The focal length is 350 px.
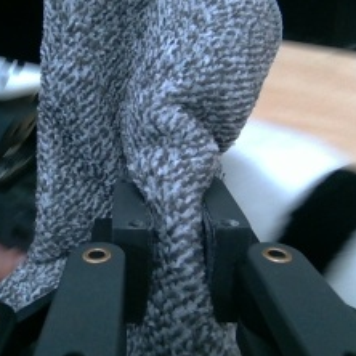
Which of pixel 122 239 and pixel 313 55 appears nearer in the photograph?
pixel 122 239

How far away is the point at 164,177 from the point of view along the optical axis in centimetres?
8.5

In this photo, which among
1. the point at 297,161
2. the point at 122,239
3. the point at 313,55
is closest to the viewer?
the point at 122,239

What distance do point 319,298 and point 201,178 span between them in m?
0.038

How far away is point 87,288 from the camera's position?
60 millimetres

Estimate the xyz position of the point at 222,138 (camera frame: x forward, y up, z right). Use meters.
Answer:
(0.098, 0.011, 0.012)

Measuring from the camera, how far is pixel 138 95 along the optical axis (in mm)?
90

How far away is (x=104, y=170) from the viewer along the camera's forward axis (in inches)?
4.02

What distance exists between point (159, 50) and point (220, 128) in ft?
0.085

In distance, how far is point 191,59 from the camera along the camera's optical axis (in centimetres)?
8.7

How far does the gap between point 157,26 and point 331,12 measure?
157.6cm

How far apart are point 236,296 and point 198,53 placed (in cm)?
5.8

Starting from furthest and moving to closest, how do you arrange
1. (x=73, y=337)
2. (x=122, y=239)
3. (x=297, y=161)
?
(x=297, y=161), (x=122, y=239), (x=73, y=337)

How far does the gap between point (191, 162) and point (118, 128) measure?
0.025 meters

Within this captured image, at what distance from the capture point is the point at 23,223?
167mm

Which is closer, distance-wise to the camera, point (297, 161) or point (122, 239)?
point (122, 239)

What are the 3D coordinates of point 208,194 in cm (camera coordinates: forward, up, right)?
(9.1, -0.4, 0.8)

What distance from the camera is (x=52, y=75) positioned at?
91 mm

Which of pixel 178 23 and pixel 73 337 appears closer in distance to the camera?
pixel 73 337

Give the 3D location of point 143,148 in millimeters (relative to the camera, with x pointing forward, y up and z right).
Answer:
(89, 8, -9)

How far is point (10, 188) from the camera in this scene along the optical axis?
18.8 centimetres

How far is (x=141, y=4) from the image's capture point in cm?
9.2

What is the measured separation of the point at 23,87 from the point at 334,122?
0.313 m
